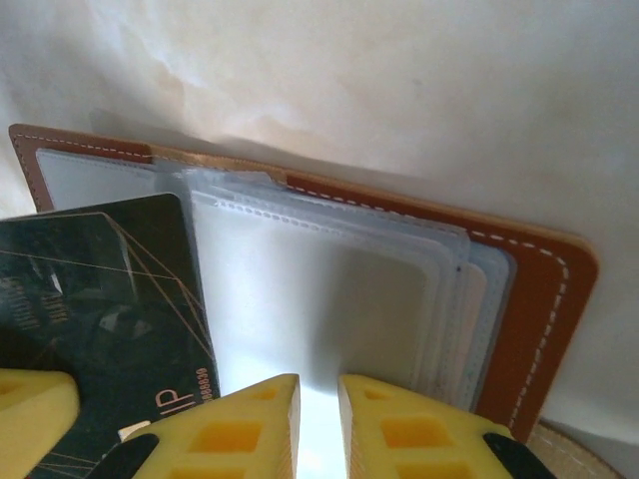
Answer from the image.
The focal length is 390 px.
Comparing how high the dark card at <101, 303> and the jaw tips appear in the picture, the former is higher.
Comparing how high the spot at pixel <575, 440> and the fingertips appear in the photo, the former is lower.
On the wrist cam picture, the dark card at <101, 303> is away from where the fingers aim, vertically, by 0.019 m up.
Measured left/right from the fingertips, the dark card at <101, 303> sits 0.053 m to the left.
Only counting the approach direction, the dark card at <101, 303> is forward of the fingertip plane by 0.010 m.
